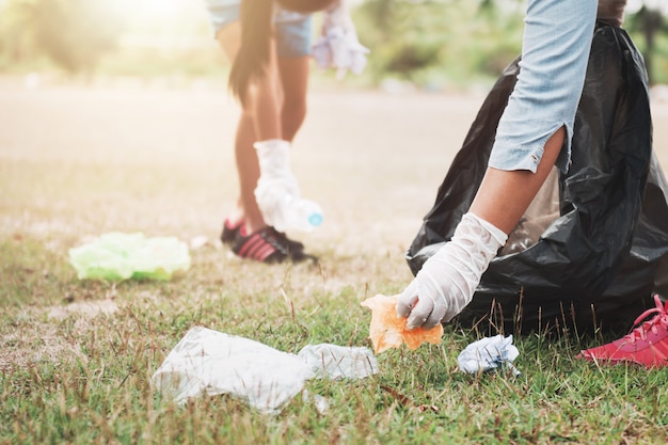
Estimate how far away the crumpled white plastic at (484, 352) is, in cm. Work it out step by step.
Edges: (458, 354), (518, 355)
True span ≈ 13.7 cm
Span in pixels = √((518 − 458)² + (355 − 354)²) = 60 px
Focal length ≈ 770 px
Distance from the camera = focal length × true span ÷ span in pixels = 770 × 13.7 ÷ 60 = 175.8 cm
